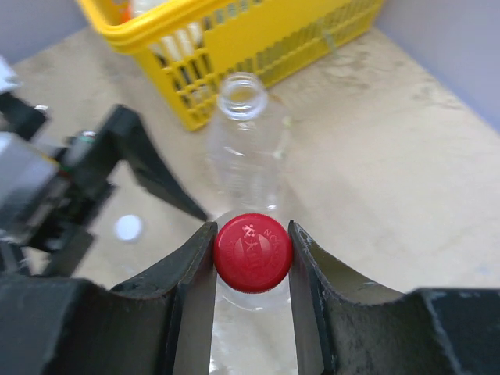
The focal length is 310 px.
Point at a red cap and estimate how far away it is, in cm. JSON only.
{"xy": [252, 249], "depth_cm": 12.0}
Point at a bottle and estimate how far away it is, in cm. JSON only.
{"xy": [247, 142], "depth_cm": 28.8}
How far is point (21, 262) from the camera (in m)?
0.457
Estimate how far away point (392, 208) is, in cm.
44.5
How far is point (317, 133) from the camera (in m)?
0.496
